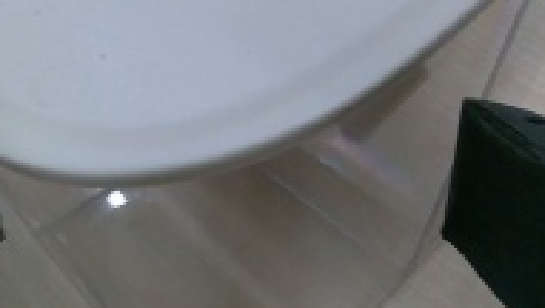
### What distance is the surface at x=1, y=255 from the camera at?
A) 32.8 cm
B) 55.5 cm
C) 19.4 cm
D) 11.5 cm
C

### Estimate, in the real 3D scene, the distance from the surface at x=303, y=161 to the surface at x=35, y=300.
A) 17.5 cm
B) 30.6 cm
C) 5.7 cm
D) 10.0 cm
D

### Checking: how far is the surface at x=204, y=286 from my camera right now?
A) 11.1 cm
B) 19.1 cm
B

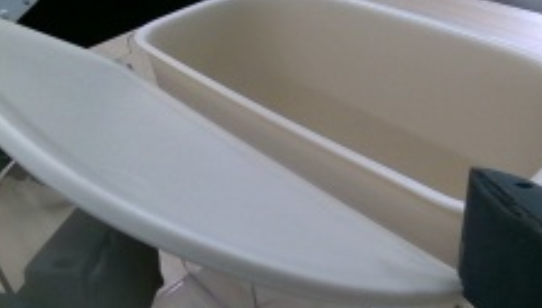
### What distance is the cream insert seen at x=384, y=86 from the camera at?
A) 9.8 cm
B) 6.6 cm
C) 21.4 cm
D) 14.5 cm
C

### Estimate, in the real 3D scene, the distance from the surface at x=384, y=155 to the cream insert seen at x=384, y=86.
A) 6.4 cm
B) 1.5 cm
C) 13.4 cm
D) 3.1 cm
D

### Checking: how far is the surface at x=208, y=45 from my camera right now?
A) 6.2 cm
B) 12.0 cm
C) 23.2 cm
C

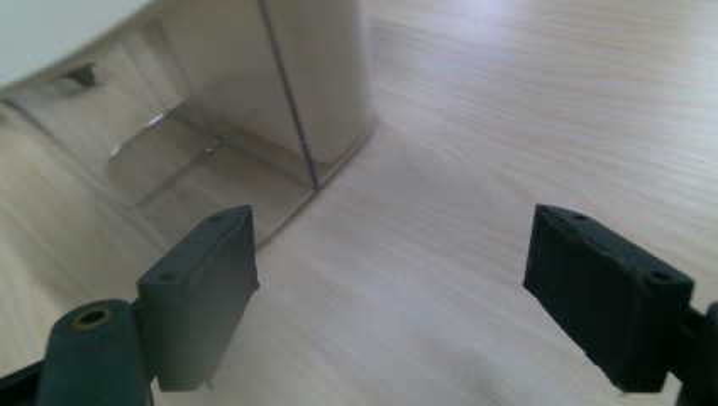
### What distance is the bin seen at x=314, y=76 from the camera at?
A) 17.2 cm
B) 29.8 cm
A

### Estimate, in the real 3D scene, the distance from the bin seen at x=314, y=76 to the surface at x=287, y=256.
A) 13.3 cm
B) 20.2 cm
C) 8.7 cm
C

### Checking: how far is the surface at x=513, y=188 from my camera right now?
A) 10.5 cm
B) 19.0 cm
B

